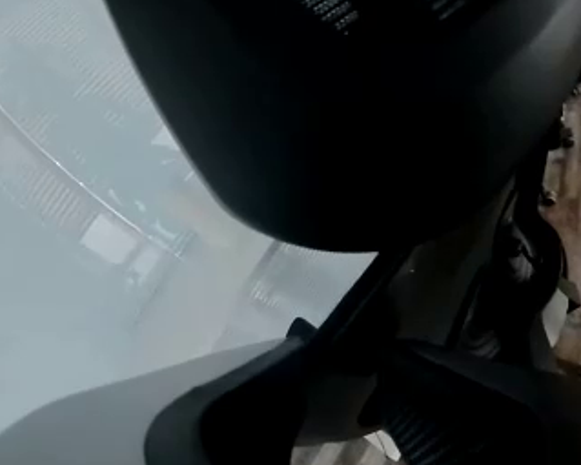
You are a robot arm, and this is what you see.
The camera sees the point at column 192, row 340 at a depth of 0.858 metres.
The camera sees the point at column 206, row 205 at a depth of 1.067 metres.
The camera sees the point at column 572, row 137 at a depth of 0.881 metres.
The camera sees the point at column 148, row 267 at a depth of 0.991 metres.
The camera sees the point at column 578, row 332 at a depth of 0.601 metres.
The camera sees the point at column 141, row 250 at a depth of 0.975 metres.
